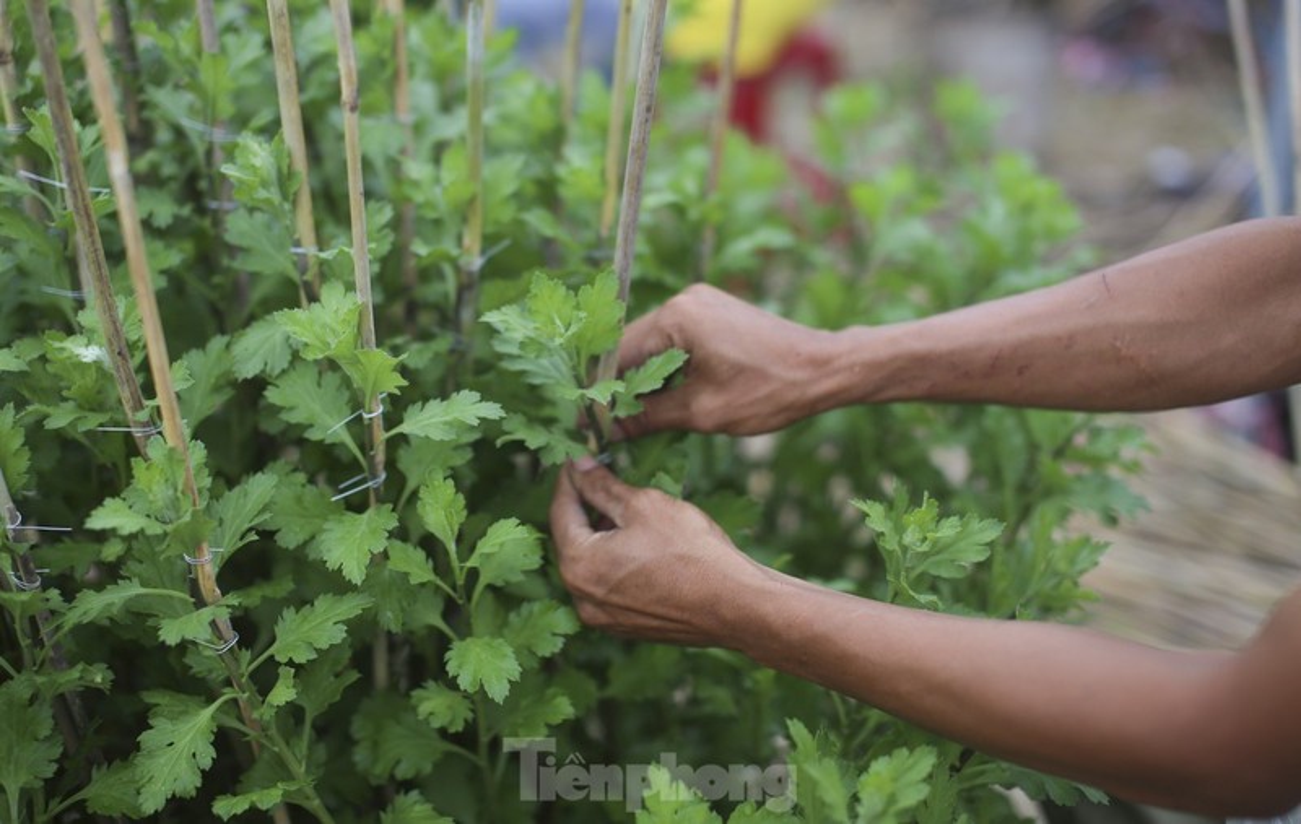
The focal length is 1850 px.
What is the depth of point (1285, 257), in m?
1.101
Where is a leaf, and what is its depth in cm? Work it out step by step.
Location: (448, 416)
Edges: (386, 436), (500, 407)
Apparent span = sqrt((500 - 386)**2 + (436 - 407)**2) = 118 px
Physical span ~ 6.5 cm
Depth = focal length * physical span / apparent span = 1850 * 6.5 / 118 = 101.9 cm
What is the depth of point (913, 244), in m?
1.462
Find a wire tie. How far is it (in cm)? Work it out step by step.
Location: (59, 182)
Edges: (18, 174), (108, 192)
Apparent span = sqrt((108 - 18)**2 + (192 - 174)**2) = 92 px
Physical span ~ 5.3 cm
Depth = focal length * physical span / apparent span = 1850 * 5.3 / 92 = 106.6 cm
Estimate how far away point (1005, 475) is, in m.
1.335
